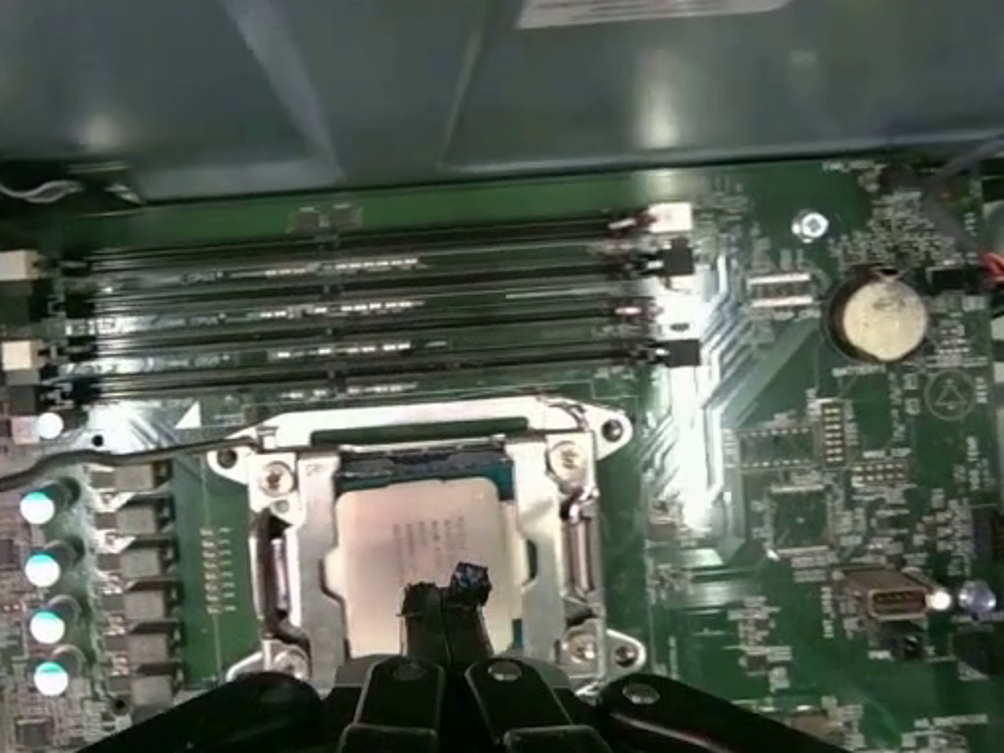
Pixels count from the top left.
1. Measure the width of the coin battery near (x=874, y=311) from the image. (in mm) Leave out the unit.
23
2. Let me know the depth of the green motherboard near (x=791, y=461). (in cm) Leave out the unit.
19.5
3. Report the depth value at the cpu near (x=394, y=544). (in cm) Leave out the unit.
18.6
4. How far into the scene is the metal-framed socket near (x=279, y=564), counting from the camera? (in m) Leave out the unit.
0.190
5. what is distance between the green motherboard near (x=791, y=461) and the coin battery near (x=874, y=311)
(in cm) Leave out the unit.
4.2
